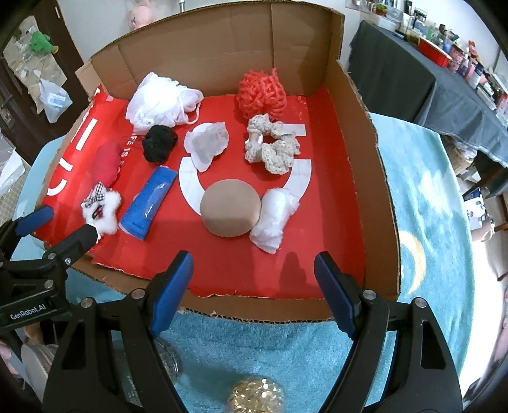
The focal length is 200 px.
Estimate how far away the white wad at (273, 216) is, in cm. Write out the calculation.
True size ≈ 5.1 cm
Edge pixels: (259, 247), (286, 189)
Size in the image = √((286 - 259)² + (247 - 189)²) = 64 px
Depth = focal length · true size / size in the image = 200 · 5.1 / 64 = 15.9 cm
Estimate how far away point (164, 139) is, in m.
0.190
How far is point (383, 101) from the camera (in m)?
0.569
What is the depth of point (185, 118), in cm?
21.9
